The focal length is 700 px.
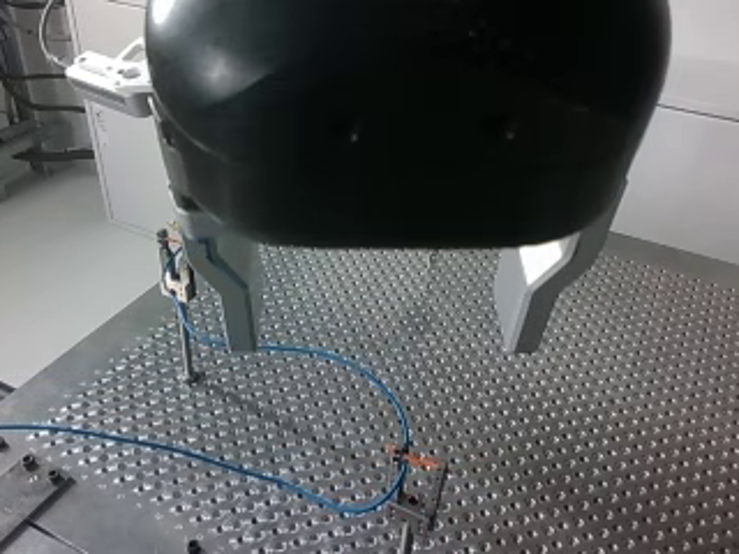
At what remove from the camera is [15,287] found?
1942 mm

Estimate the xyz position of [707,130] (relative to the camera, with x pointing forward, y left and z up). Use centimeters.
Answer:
(129.7, -59.8, 26.0)

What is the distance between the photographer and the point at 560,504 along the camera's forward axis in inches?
23.74

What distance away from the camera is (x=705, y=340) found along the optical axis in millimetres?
803

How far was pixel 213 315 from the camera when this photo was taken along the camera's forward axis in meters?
0.78

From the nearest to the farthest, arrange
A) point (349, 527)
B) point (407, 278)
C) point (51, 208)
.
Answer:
point (349, 527)
point (407, 278)
point (51, 208)

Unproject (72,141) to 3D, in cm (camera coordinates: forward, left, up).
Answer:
(246.3, 105.7, 48.2)

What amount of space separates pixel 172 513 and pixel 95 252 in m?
1.70

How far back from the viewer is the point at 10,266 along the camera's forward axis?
2022 mm

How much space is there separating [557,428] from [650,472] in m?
0.09

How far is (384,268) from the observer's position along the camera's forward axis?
0.88 metres

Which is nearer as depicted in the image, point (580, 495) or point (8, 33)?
point (580, 495)

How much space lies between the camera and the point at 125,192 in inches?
83.42

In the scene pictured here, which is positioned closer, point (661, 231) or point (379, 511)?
point (379, 511)

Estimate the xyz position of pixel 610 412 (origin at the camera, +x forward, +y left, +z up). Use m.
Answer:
(0.700, -0.235, -0.132)

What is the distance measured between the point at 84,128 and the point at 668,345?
216.5 cm

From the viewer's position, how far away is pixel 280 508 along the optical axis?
1.889 feet

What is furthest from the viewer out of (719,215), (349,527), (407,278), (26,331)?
(26,331)

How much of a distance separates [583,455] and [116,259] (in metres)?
1.74

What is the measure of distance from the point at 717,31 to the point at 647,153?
23.1cm

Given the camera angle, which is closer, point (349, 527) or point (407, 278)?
point (349, 527)

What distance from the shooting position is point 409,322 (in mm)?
796

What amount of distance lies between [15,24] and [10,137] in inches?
14.26
